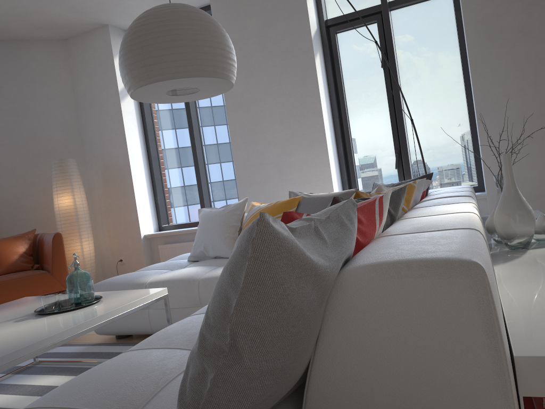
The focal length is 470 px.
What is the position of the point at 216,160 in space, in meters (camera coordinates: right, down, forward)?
(-0.64, -0.51, 5.43)

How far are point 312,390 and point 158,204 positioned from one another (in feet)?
16.2

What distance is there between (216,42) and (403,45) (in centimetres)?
286

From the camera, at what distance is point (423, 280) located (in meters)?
0.83

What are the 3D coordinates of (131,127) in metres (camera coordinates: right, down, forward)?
(-1.62, -0.89, 5.44)

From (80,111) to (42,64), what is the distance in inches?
26.2

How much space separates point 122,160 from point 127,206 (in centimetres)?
53

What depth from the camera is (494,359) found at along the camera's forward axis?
80 cm

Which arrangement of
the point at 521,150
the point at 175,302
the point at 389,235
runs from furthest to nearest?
the point at 521,150
the point at 175,302
the point at 389,235

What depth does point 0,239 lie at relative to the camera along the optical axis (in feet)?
14.8

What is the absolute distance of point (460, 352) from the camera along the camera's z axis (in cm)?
82

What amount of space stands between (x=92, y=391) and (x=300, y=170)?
138 inches

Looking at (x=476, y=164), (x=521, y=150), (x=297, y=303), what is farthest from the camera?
(x=476, y=164)

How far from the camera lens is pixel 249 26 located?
4645 mm

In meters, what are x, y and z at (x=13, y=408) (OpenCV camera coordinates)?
(-1.28, 1.00, 2.32)

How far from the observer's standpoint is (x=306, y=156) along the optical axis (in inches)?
178

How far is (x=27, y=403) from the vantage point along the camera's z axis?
7.73 ft

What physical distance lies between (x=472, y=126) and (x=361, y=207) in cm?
336

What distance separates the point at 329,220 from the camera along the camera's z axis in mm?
1015

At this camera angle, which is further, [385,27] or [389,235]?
[385,27]

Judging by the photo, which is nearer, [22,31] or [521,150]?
[521,150]

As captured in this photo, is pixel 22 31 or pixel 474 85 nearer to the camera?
pixel 474 85

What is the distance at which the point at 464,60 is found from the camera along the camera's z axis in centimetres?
425
